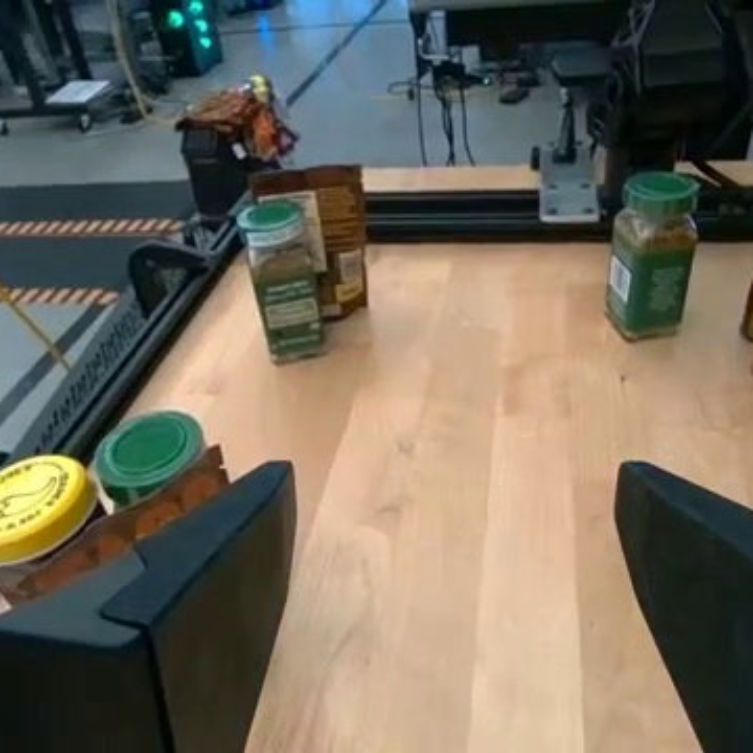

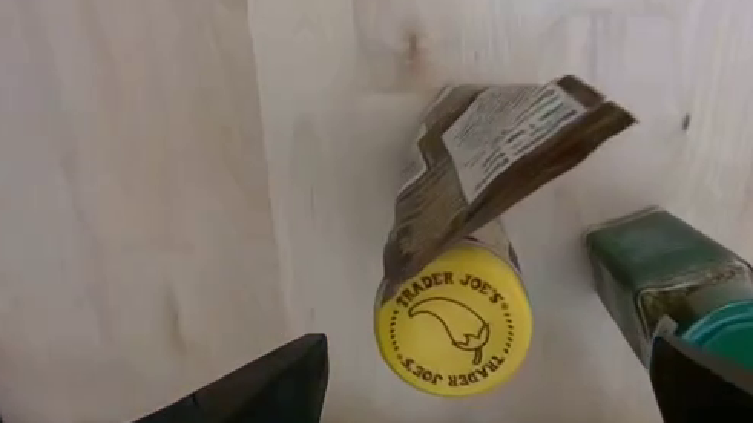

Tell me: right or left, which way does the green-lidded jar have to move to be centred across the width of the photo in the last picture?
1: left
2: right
1
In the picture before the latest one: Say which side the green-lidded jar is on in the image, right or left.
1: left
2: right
2
